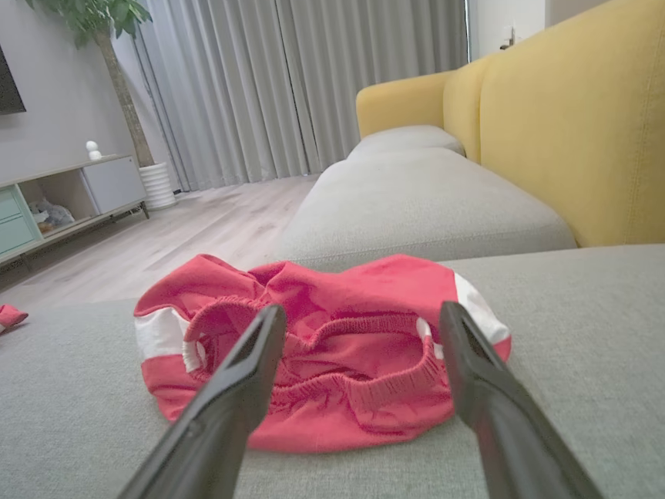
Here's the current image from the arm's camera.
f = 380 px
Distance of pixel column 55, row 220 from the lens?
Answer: ~2.50 m
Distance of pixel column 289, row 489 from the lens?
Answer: ~0.20 m
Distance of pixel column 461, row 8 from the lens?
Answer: ~3.23 m
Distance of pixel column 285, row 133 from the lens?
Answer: ~3.77 m
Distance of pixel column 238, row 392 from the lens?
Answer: ~0.08 m
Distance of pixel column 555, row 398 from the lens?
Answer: ~0.22 m
